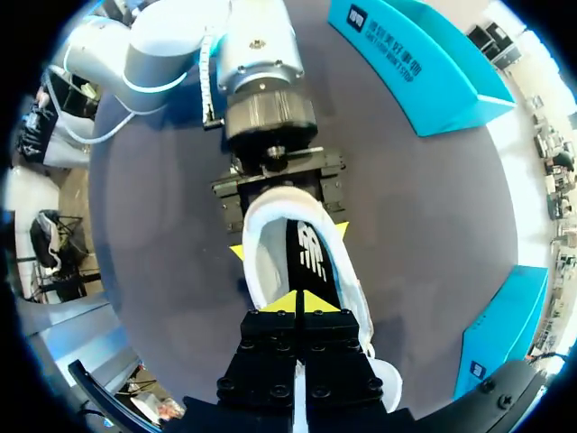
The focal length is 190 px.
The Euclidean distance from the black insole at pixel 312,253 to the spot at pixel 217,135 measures 8.0 inches.
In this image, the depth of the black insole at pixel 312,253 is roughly 7.3 inches.
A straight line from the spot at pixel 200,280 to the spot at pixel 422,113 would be 15.9 inches long.
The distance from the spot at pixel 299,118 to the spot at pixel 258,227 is 3.0 inches.
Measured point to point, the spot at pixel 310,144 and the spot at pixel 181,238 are 8.4 inches apart.
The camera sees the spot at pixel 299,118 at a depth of 4.2 inches.
